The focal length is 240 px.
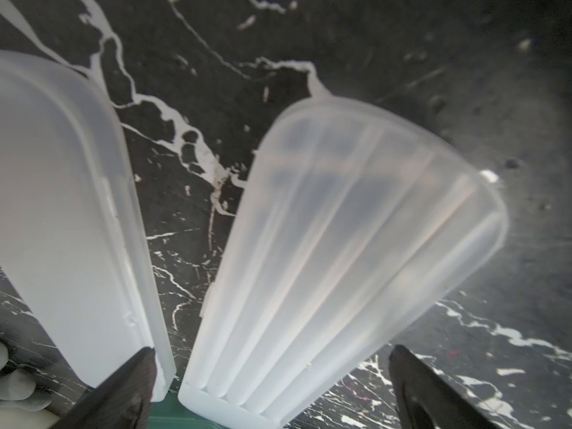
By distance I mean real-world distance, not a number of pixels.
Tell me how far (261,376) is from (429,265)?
0.359 feet

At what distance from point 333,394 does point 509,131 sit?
0.170 m

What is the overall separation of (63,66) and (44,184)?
0.043m

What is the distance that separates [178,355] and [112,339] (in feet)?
0.156

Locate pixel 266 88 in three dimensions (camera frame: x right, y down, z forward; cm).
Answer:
(-0.6, -3.8, 7.7)

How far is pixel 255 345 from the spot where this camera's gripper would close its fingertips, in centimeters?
3.9

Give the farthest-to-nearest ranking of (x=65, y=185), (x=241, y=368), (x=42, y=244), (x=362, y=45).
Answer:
1. (x=241, y=368)
2. (x=42, y=244)
3. (x=65, y=185)
4. (x=362, y=45)

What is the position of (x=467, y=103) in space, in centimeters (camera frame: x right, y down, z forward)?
(5.2, -3.0, 7.2)

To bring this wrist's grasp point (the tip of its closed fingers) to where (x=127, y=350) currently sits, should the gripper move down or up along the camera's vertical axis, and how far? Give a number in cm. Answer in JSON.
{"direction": "down", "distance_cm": 3.3}

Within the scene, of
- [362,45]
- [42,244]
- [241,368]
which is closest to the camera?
[362,45]

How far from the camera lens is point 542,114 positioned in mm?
70

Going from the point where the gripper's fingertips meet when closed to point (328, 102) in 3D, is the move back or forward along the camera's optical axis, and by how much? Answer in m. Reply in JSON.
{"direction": "back", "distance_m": 0.018}

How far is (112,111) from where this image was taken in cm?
8.7

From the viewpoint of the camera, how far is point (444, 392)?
0.071 metres

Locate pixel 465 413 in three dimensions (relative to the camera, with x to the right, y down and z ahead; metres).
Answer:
(0.047, 0.049, 0.064)

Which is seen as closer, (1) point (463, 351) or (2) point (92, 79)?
(2) point (92, 79)

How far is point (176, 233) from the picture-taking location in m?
0.115

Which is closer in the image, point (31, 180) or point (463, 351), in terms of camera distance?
point (31, 180)

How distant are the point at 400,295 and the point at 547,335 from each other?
0.213ft

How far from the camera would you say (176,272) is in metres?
0.129

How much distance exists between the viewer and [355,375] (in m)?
0.151

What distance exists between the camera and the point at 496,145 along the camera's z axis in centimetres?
7.6

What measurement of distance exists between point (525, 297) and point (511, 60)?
0.087 metres

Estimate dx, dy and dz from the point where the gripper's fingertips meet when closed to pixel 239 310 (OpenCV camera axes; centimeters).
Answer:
(-2.0, -0.7, 2.3)

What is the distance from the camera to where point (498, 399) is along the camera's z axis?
0.459 ft

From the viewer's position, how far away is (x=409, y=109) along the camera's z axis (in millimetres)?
74
